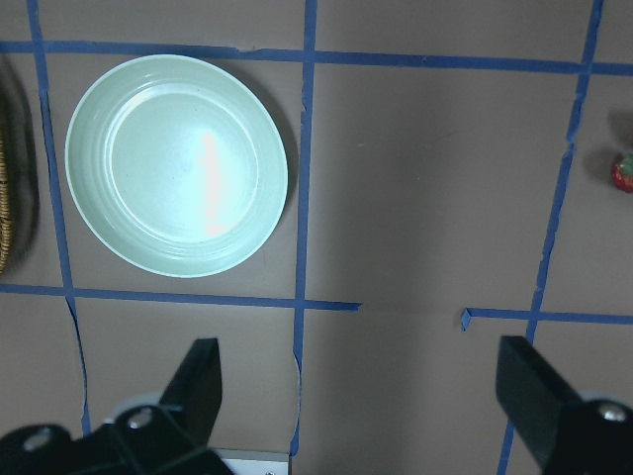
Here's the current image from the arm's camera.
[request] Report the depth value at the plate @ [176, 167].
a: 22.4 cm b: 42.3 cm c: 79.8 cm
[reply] b: 42.3 cm
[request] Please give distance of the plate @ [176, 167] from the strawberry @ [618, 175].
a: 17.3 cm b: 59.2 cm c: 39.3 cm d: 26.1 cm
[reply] c: 39.3 cm
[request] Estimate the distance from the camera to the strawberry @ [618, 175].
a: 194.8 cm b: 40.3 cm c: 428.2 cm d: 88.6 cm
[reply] b: 40.3 cm
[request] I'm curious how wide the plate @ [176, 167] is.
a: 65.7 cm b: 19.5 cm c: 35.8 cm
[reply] b: 19.5 cm
